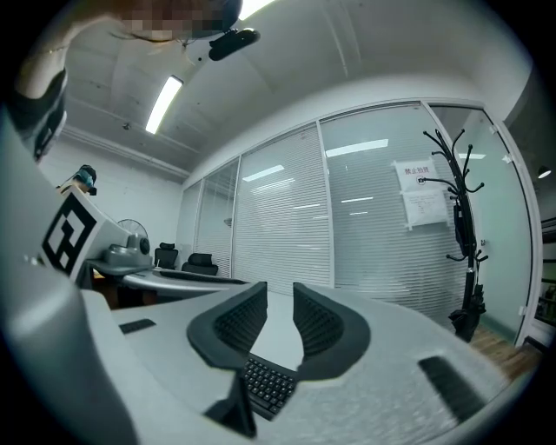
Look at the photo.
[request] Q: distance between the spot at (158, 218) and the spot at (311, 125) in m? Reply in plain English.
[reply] Measured in 3D, the distance from the spot at (158, 218) to the spot at (311, 125) is 3.492 meters.
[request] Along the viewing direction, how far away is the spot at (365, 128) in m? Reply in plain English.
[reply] The spot at (365, 128) has a depth from the camera of 0.878 meters.
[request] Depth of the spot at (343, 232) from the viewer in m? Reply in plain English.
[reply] The camera is separated from the spot at (343, 232) by 0.869 meters.
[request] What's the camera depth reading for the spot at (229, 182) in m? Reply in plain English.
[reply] The spot at (229, 182) is at a depth of 1.750 meters.
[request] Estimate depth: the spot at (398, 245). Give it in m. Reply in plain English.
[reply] Measured from the camera, the spot at (398, 245) is 0.653 meters away.
